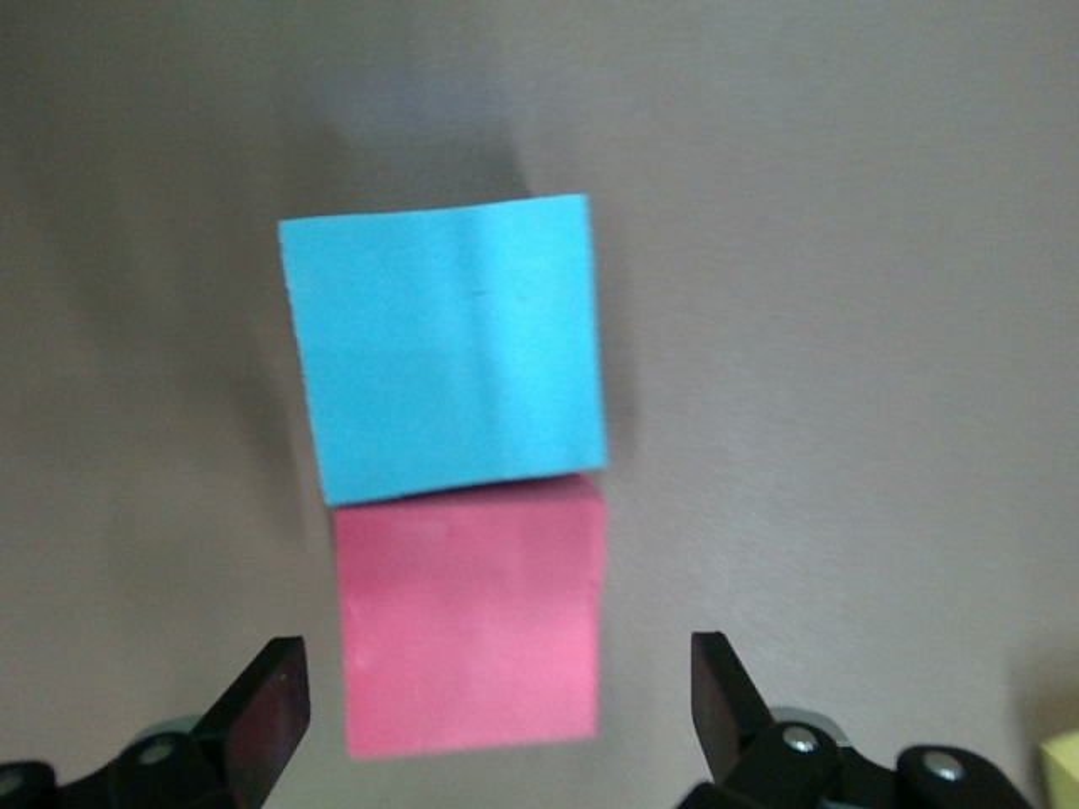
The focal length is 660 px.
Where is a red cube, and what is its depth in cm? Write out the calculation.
Position in the image: (469, 626)
Edges: (342, 629), (599, 605)
Apparent size = sqrt((599 - 342)^2 + (629 - 605)^2) = 258 px
Physical size ≈ 5.8 cm
Depth = focal length * physical size / apparent size = 660 * 5.8 / 258 = 14.8 cm
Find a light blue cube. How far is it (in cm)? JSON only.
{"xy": [447, 346], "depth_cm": 13.4}
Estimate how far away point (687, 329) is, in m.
0.20
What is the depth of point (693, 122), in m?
0.18
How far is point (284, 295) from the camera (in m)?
0.19
